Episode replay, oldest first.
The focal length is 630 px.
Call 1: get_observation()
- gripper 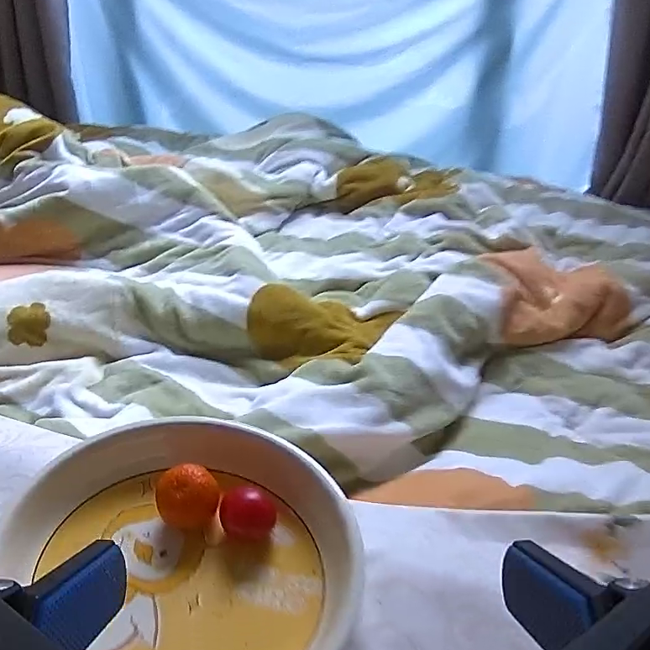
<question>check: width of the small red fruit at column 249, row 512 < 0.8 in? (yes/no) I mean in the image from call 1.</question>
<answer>no</answer>
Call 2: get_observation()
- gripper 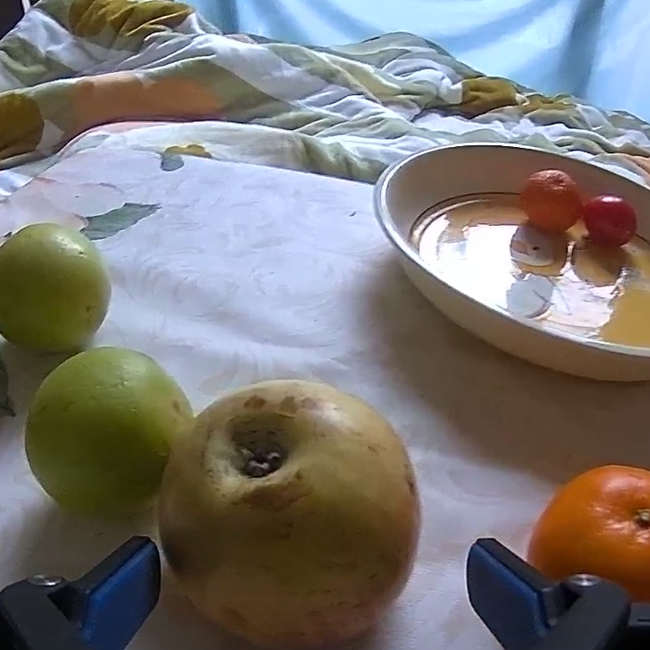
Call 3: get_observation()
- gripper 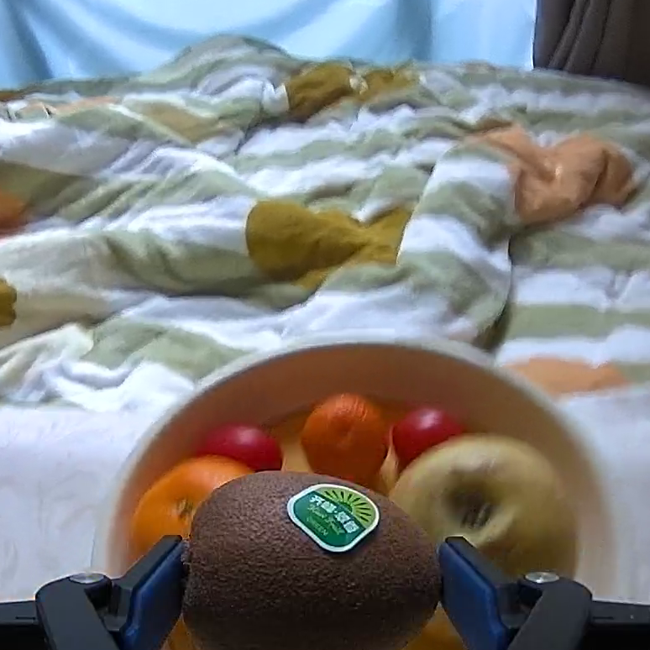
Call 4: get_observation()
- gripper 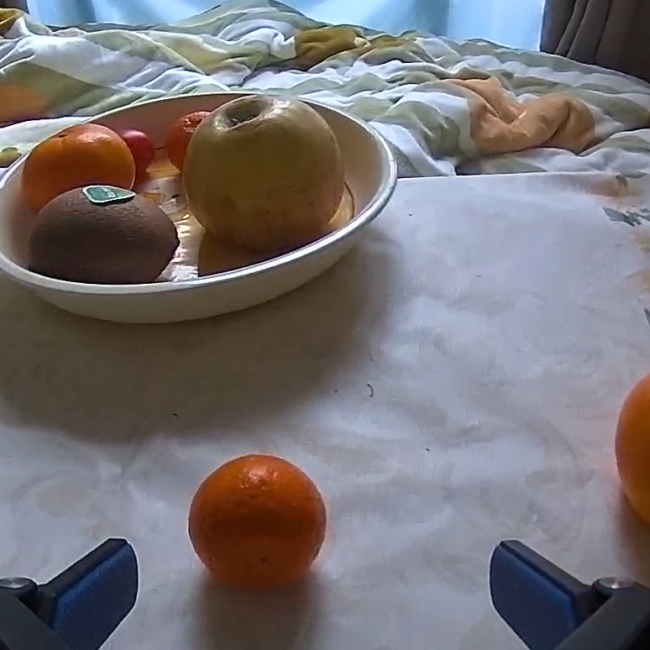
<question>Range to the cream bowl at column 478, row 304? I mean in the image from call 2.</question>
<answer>about 8.8 in</answer>
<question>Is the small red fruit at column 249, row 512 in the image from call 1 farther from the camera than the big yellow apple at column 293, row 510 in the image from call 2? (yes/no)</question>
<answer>yes</answer>
